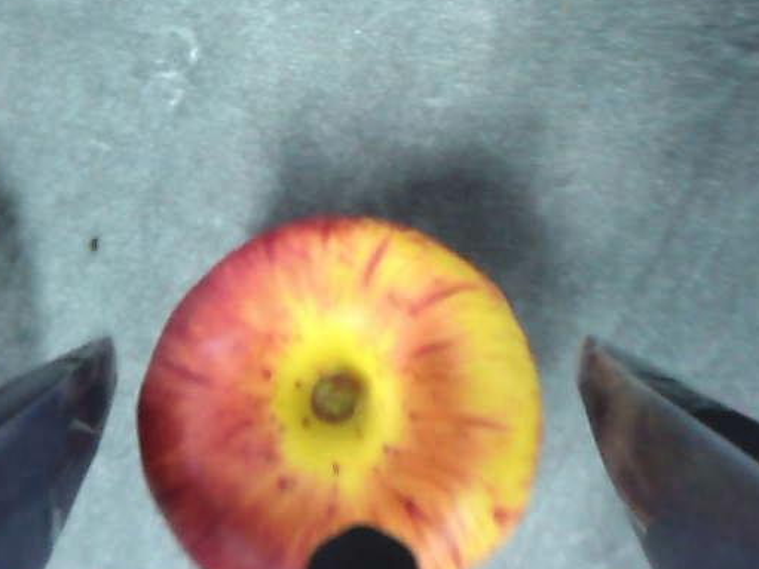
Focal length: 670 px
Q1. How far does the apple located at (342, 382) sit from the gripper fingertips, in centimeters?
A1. 2.9 cm.

